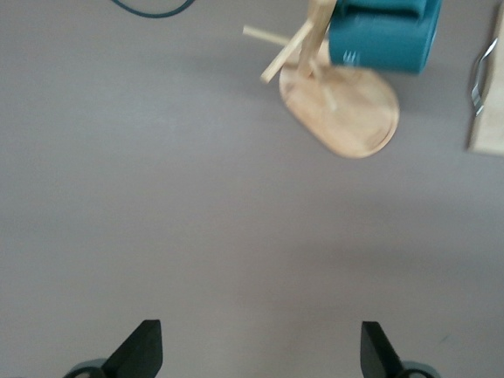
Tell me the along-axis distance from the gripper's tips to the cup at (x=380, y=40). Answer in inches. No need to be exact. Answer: About 7 in, forward only.
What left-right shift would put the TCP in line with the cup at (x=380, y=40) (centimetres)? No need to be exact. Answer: Around 11 cm to the right.
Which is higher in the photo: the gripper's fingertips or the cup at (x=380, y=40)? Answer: The cup at (x=380, y=40) is higher in the photo.
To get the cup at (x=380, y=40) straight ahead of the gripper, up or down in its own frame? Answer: Go up.
